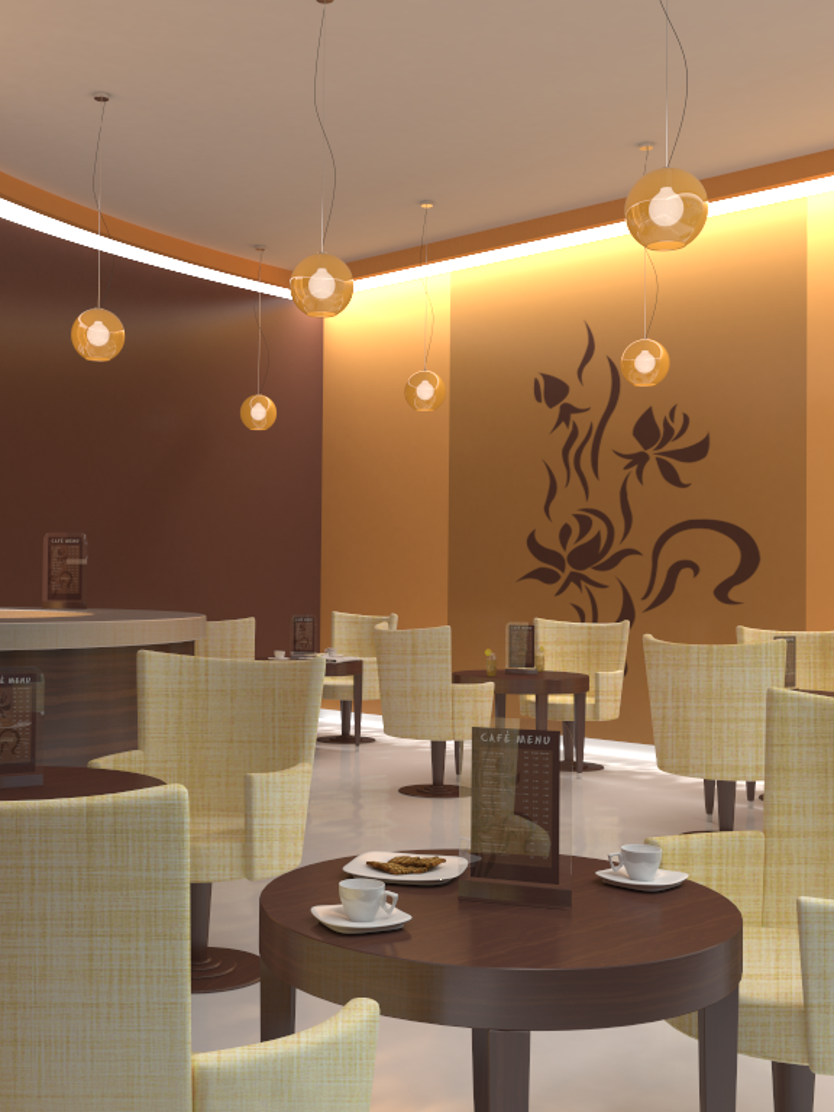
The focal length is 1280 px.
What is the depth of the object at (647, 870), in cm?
250.3
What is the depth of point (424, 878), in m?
2.558
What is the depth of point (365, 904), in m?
2.151
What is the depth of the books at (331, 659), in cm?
938.5
